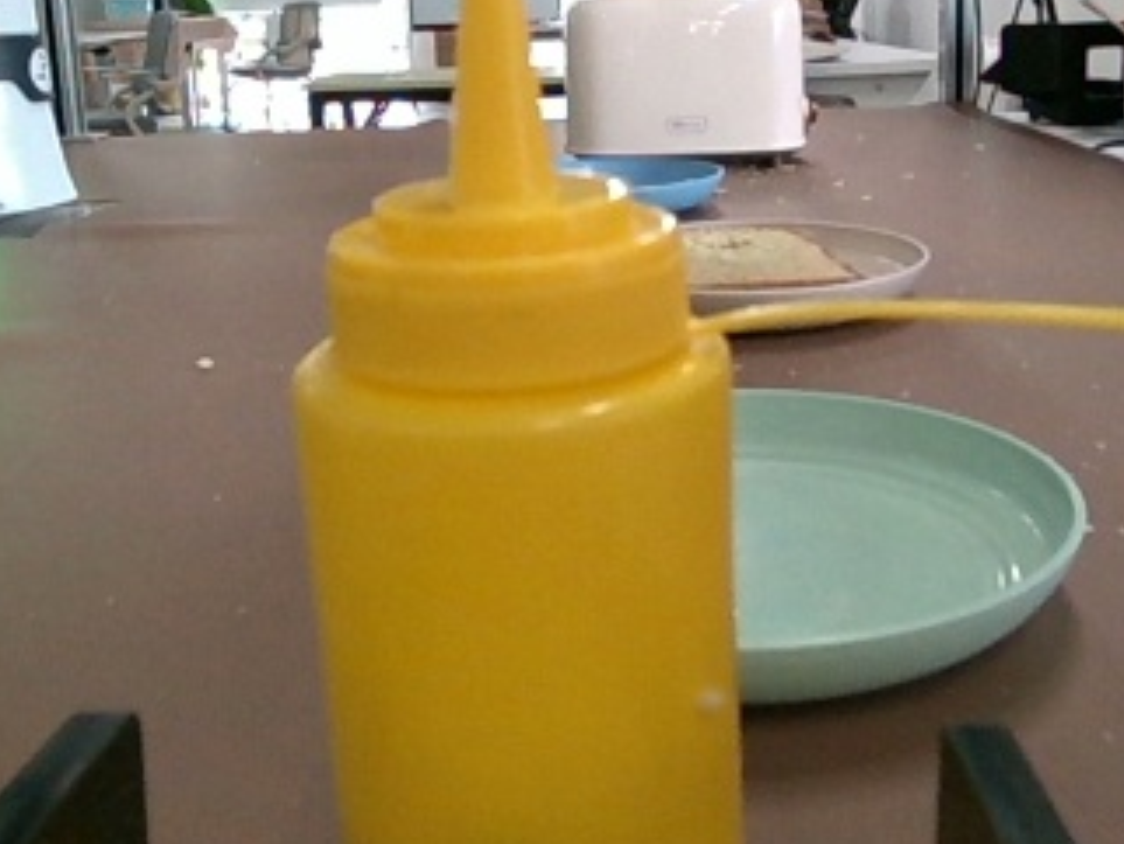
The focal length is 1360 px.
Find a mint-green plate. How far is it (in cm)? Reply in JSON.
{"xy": [901, 530], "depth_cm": 40.8}
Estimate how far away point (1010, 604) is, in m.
0.325
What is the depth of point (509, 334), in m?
0.130
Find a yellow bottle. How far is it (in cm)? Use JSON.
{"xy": [512, 397], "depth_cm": 13.1}
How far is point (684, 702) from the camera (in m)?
0.144
